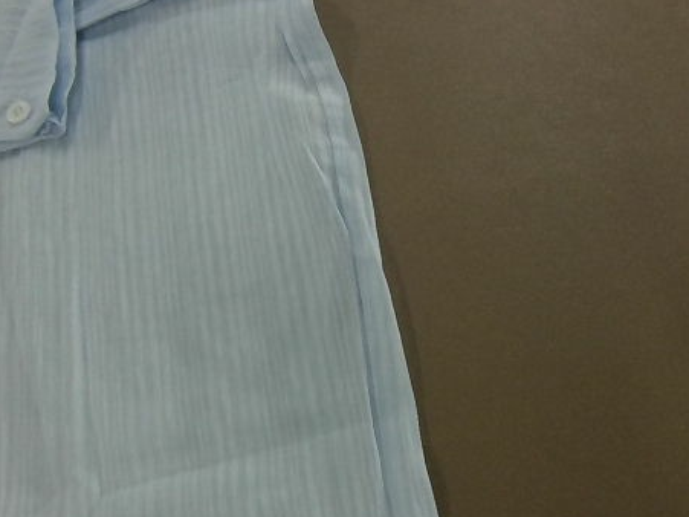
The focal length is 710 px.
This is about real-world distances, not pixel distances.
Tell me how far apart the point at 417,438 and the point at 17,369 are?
0.169 metres

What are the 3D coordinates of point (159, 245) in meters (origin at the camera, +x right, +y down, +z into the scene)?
(-0.079, -0.006, 0.307)

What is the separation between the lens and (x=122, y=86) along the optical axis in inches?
13.48

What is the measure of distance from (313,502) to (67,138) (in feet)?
0.670

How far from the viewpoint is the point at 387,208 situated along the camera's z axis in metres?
0.291

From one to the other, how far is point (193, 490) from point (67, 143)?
0.173m

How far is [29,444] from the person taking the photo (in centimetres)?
28.6

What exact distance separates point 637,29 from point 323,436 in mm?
213

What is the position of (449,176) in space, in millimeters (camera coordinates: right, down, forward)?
(43, -34, 289)

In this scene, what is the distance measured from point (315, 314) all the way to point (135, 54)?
164 mm

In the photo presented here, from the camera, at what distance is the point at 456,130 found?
29.6 centimetres

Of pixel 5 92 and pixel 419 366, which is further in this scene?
pixel 5 92

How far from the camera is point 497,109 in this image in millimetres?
296

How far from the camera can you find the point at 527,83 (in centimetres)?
29.7

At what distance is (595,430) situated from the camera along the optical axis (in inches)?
9.51

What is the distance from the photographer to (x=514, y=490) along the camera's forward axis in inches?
9.47

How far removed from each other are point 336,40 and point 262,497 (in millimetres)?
202

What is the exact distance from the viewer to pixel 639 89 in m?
0.285

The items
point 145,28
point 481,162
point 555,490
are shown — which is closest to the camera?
point 555,490

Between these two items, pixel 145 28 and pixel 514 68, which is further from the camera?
pixel 145 28

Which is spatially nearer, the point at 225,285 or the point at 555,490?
the point at 555,490

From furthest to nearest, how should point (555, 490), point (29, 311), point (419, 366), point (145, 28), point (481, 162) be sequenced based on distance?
point (145, 28)
point (29, 311)
point (481, 162)
point (419, 366)
point (555, 490)

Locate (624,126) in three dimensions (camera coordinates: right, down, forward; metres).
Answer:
(0.113, -0.054, 0.280)
